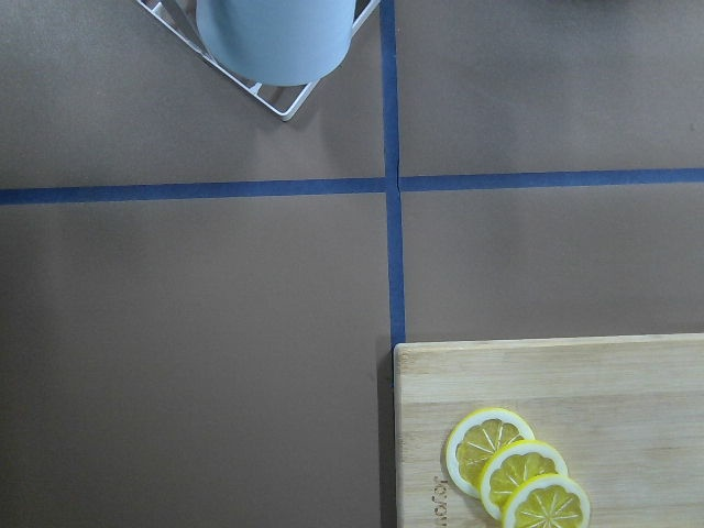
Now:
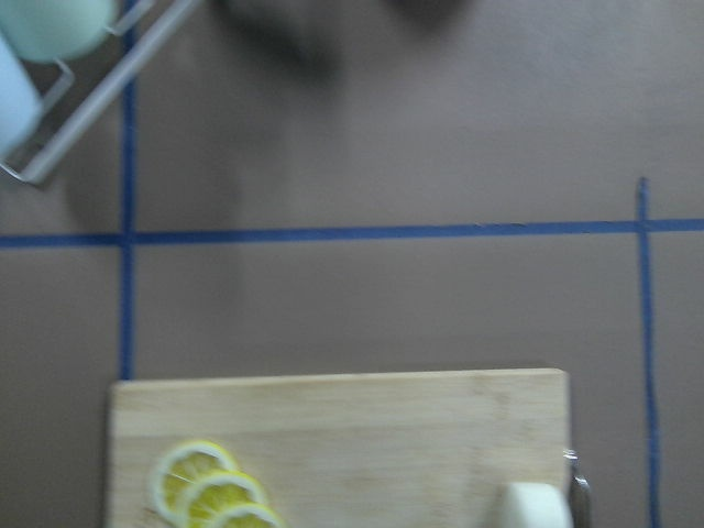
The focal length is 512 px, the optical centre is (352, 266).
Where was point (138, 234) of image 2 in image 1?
[404, 179]
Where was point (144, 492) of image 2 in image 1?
[432, 463]
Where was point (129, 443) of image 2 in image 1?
[417, 410]
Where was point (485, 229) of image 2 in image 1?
out of view
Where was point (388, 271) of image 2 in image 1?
[679, 217]
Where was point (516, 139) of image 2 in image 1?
out of view
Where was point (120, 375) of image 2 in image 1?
[392, 336]
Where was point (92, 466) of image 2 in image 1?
[366, 437]
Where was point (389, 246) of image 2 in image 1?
[680, 190]
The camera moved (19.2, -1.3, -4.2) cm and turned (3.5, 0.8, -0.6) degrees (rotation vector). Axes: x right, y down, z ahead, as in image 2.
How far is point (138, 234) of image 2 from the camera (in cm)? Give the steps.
In image 1: (404, 179)
Lens distortion: small
With the camera's turn undone = (404, 179) rotated by (-3.5, -0.8, 0.6) degrees = (397, 211)
Shift in x = 397 - 138 = 259 px
Pixels from centre = 397 - 352 = 45 px
Depth = (focal length * move right - pixels from centre * move ahead) / shift = (512 * 19.2 - 45 * (-4.2)) / 259 = (9830.4 - (-189)) / 259 = 10019.4 / 259 = 38.7 cm
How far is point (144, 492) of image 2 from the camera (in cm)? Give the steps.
In image 1: (432, 463)
Lens distortion: small
With the camera's turn undone = (432, 463) rotated by (-3.5, -0.8, 0.6) degrees = (424, 500)
Shift in x = 424 - 144 = 280 px
Pixels from centre = 424 - 352 = 72 px
Depth = (focal length * move right - pixels from centre * move ahead) / shift = (512 * 19.2 - 72 * (-4.2)) / 280 = (9830.4 - (-302.4)) / 280 = 10132.8 / 280 = 36.2 cm
